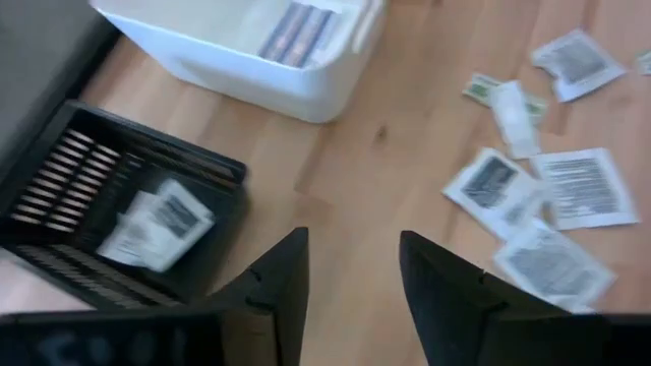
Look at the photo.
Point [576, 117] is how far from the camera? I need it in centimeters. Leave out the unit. 24.5
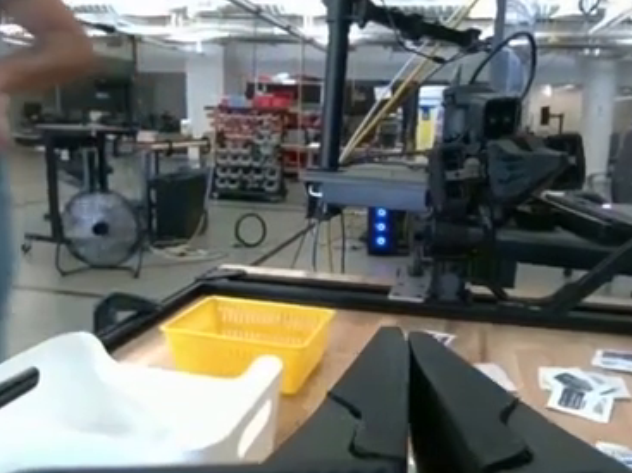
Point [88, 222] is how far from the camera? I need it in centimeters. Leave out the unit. 385.6
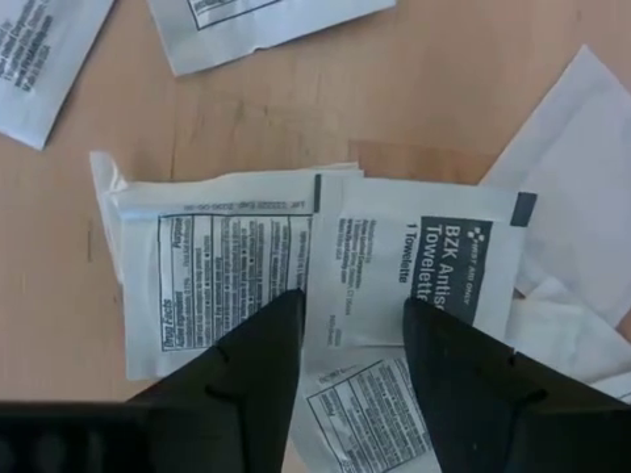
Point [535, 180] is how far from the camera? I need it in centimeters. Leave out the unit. 11.5
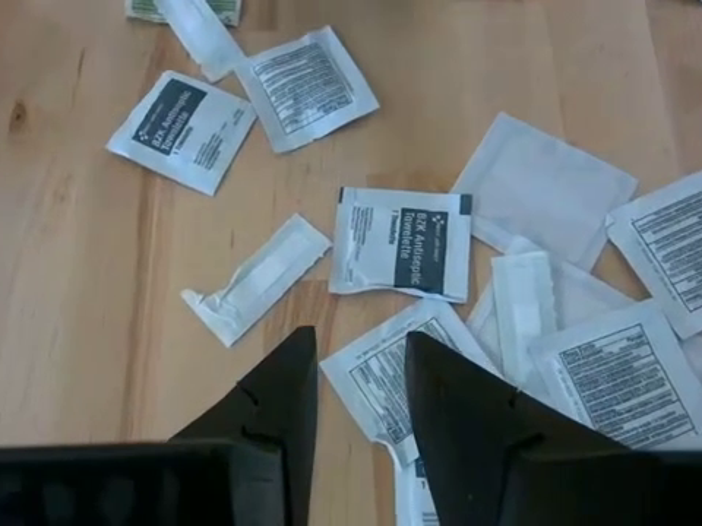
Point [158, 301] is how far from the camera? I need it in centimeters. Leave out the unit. 19.6
